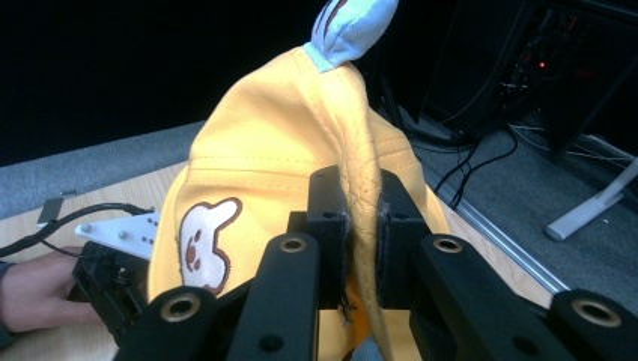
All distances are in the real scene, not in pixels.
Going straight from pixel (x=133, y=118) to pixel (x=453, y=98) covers 1.42 m.
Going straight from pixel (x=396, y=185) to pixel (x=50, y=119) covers 1.63 m.
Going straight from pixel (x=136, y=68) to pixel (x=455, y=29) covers 1.27 m.
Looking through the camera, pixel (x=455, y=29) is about 1.28 m away.
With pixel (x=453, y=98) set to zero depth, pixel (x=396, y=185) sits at -1.36 m.
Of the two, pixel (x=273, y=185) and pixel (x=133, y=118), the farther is pixel (x=133, y=118).
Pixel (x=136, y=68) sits 1.29 m from the camera.
